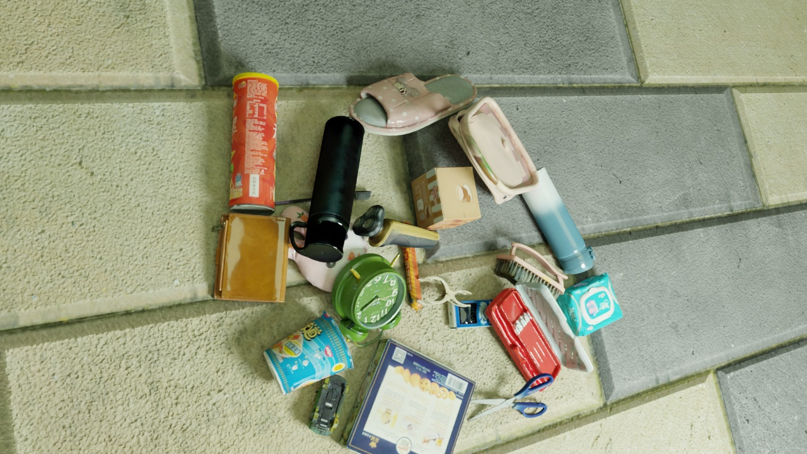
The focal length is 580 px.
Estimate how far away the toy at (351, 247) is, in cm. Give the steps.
Edges: (282, 211), (343, 266)
Physical size across the view ~ 13.2 cm
Size in the image = sqrt((343 - 282)**2 + (266 - 211)**2) = 82 px
Depth = focal length * physical size / size in the image = 580 * 13.2 / 82 = 93.4 cm
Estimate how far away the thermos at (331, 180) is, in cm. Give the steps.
Edges: (345, 116), (312, 259)
Physical size across the view ~ 23.3 cm
Size in the image = sqrt((345 - 312)**2 + (259 - 116)**2) = 147 px
Depth = focal length * physical size / size in the image = 580 * 23.3 / 147 = 91.9 cm
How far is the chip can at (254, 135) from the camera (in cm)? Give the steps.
Edges: (256, 72), (251, 213)
Physical size across the view ~ 22.0 cm
Size in the image = sqrt((256 - 251)**2 + (213 - 72)**2) = 141 px
Depth = focal length * physical size / size in the image = 580 * 22.0 / 141 = 90.5 cm
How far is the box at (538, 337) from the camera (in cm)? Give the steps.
Edges: (506, 288), (556, 376)
Physical size across the view ~ 18.0 cm
Size in the image = sqrt((556 - 506)**2 + (376 - 288)**2) = 101 px
Depth = focal length * physical size / size in the image = 580 * 18.0 / 101 = 103.4 cm
